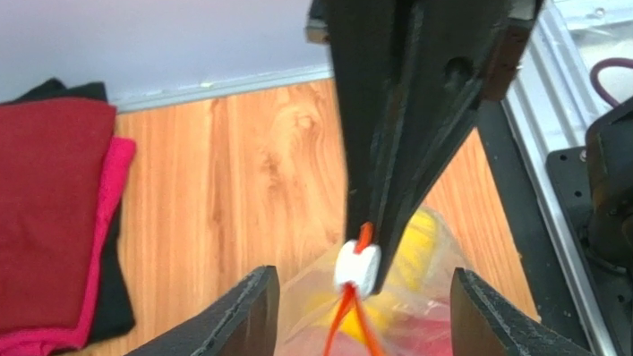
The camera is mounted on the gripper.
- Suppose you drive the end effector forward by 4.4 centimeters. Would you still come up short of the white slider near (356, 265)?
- Nope.
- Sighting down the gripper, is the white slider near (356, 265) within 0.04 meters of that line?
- Yep.
